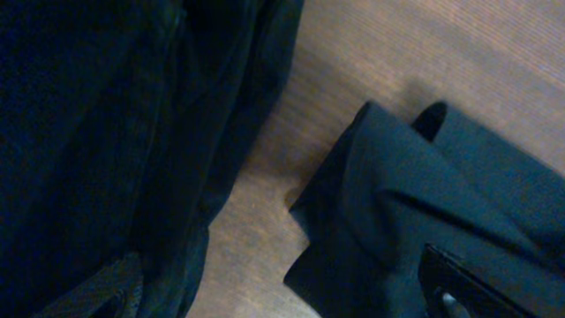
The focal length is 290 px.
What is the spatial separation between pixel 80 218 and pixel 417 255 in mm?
136

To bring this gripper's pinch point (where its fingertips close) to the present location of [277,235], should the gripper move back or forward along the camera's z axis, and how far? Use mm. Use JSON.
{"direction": "forward", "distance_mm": 41}

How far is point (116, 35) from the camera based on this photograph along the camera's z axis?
6.7cm

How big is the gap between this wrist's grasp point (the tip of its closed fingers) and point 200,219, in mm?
41

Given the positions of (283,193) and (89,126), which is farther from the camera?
(283,193)

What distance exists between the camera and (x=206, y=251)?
0.12 m

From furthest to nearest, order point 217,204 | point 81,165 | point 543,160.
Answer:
point 543,160
point 217,204
point 81,165

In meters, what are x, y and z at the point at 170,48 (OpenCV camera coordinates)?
(-0.034, -0.034, 0.086)

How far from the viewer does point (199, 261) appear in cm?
11.7

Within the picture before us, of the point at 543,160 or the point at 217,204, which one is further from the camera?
the point at 543,160

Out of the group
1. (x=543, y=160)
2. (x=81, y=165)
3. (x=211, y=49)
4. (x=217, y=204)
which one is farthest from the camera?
(x=543, y=160)

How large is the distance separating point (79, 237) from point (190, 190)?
36mm

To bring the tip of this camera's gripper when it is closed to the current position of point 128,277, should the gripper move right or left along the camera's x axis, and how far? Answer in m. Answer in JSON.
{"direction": "left", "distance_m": 0.046}

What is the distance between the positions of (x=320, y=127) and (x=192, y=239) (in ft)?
0.26

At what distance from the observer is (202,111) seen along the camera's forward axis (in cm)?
10.3

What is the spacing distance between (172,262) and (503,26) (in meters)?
0.21

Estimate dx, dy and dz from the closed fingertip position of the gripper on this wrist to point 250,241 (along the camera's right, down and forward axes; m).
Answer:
(-0.015, 0.005, 0.039)

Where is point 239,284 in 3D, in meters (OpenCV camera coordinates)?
(-0.020, 0.058, 0.132)

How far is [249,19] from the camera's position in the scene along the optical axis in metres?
0.12

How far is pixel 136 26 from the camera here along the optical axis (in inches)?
2.81

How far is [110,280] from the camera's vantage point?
78mm

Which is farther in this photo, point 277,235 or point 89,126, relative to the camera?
point 277,235

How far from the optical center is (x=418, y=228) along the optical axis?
0.14 m

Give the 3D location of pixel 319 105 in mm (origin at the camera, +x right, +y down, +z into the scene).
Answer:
(18, -27, 145)

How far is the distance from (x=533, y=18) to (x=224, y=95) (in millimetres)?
185

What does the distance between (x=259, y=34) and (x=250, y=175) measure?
0.07 m

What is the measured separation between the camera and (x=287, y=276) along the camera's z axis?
13.5cm
